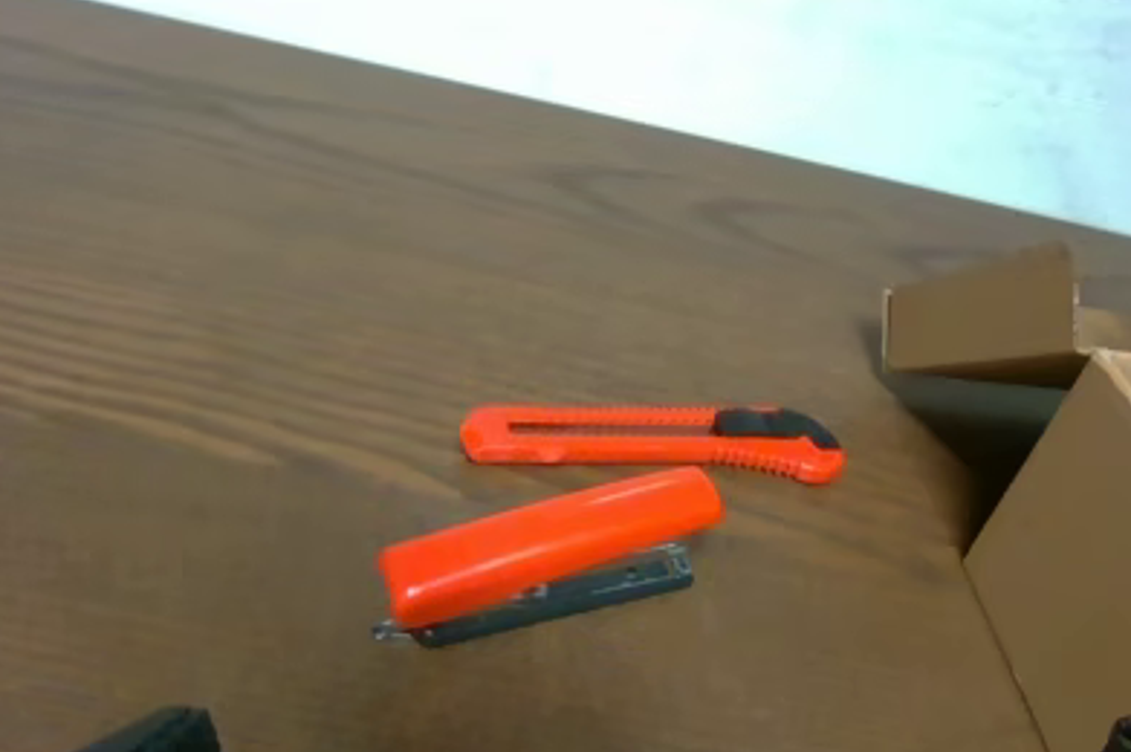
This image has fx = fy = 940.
- the red stapler at pixel (571, 556) longest dimension (mm): 99
- estimated depth of the red stapler at pixel (571, 556) (mm): 272
